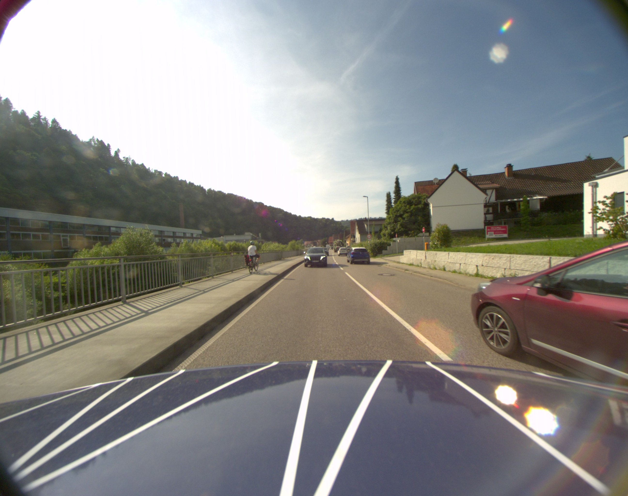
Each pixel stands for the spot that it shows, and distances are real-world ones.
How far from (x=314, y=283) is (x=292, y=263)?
414 inches

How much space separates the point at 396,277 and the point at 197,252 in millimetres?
51649

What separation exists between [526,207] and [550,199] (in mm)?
6413

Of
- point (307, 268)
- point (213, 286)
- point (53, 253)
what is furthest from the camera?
point (53, 253)

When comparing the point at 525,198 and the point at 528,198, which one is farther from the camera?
the point at 528,198

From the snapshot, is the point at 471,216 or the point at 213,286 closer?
the point at 213,286

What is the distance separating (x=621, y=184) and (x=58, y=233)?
7533 cm

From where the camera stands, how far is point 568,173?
93.8ft

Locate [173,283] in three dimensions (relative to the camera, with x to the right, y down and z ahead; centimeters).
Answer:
(-503, 118, 783)

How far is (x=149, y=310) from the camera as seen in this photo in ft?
18.4

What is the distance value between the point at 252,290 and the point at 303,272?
7497 millimetres

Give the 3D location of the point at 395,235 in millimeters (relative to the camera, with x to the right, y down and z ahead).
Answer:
(11042, -2063, 30207)

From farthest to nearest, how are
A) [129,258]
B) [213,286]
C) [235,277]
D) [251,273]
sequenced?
[129,258] → [251,273] → [235,277] → [213,286]

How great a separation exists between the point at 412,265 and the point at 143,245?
41894mm

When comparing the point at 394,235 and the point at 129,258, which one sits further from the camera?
the point at 129,258

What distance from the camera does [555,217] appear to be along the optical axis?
2556cm

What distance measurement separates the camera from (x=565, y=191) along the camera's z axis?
1063 inches

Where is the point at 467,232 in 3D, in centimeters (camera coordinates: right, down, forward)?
(1829, -213, 2641)

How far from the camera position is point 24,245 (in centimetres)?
3968

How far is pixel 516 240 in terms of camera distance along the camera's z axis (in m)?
23.4

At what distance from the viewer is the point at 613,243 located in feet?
26.8

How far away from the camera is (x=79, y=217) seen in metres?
48.6

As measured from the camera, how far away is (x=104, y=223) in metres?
54.2
